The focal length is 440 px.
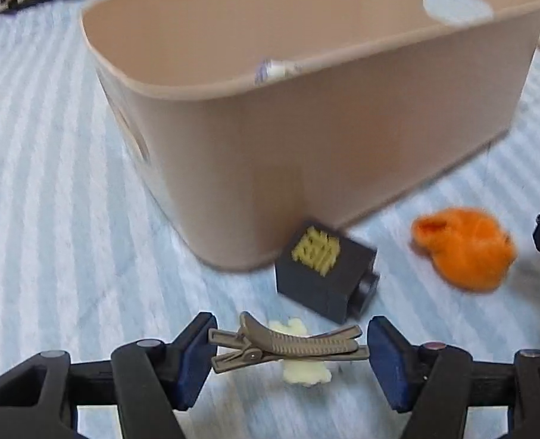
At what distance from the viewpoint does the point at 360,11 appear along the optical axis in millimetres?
384

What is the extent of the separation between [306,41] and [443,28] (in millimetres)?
215

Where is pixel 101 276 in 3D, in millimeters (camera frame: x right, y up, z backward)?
(-94, -31, -234)

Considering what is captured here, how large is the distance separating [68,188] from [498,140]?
12.45 inches

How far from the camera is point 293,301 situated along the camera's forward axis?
0.220m

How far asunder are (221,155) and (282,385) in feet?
0.340

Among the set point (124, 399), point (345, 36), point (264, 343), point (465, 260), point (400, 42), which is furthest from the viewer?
point (345, 36)

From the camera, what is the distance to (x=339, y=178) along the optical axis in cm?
21.2

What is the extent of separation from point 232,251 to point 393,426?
112 mm

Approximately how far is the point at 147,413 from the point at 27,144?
317mm

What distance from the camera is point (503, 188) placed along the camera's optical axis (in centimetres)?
27.1

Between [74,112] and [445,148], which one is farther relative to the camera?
[74,112]

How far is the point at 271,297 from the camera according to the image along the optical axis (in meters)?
0.223

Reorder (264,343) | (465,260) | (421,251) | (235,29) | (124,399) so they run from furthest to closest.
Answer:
(235,29), (421,251), (465,260), (264,343), (124,399)

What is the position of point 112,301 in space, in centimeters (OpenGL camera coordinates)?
(-8.3, -4.3, -22.3)

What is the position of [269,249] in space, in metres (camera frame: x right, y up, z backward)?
(0.000, -0.015, -0.222)

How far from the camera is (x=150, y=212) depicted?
0.871 feet

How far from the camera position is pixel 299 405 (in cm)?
18.3

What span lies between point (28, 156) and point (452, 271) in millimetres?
306

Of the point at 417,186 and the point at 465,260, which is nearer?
the point at 465,260

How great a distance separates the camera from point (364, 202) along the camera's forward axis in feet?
0.788

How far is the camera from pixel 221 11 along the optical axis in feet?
1.056

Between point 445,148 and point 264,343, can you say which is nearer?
point 264,343
